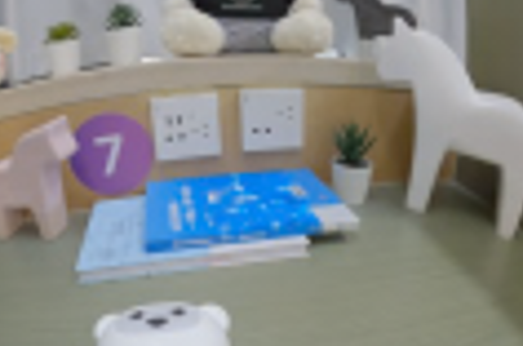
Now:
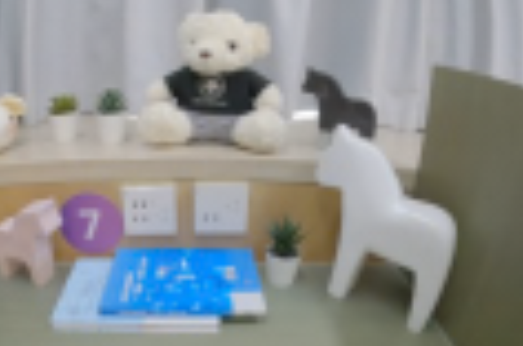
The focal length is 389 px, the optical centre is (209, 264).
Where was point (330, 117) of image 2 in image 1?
[368, 26]
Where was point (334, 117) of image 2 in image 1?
[371, 27]
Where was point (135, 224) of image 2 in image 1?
[169, 145]
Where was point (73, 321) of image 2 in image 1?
[108, 267]
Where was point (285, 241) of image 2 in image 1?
[353, 150]
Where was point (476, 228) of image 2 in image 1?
out of view
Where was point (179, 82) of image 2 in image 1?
out of view
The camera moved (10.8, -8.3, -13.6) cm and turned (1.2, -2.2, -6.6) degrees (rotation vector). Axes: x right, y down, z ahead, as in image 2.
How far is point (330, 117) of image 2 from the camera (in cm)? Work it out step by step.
Match in image 1: (368, 26)
Lens distortion: too large to triangulate
Depth ≈ 63.0 cm
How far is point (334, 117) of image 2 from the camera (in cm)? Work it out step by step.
Match in image 1: (371, 27)
Lens distortion: too large to triangulate
Depth ≈ 62.6 cm
